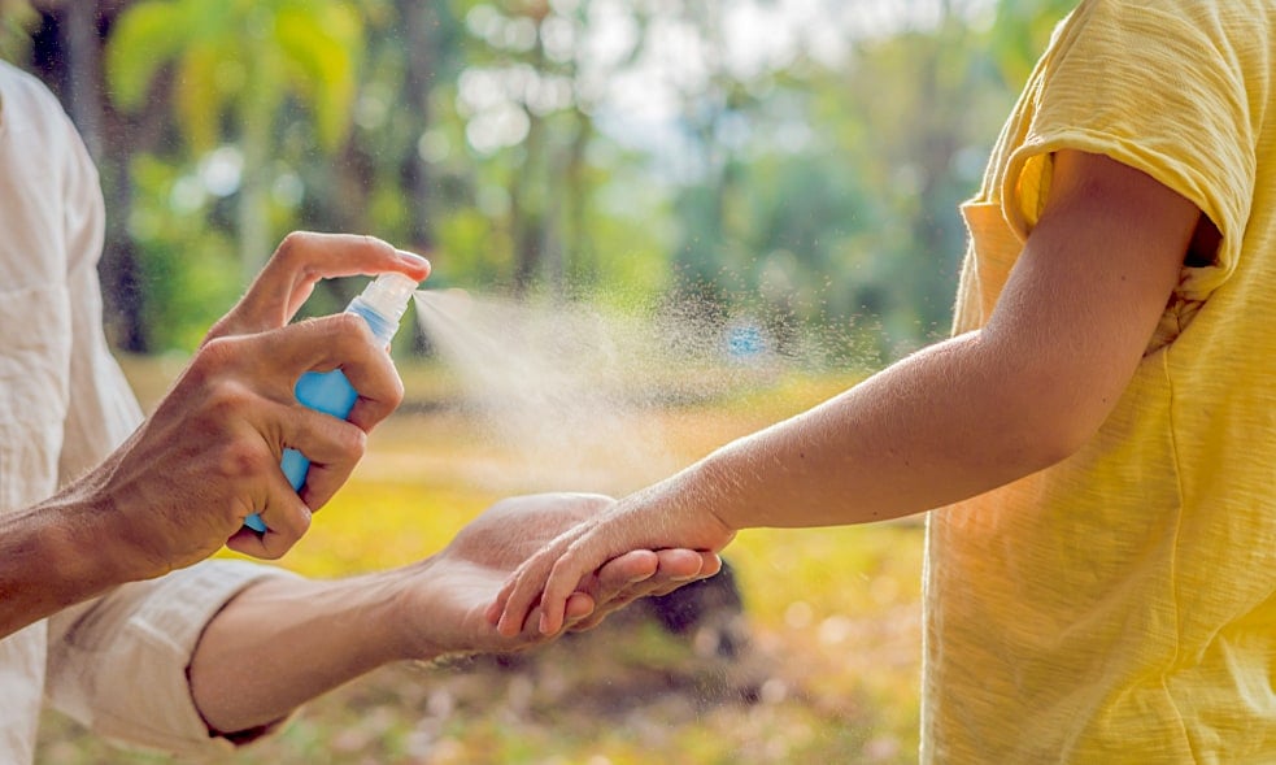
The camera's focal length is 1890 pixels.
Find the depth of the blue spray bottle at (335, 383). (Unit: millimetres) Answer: 724
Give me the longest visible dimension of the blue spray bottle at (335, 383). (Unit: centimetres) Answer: 11.5
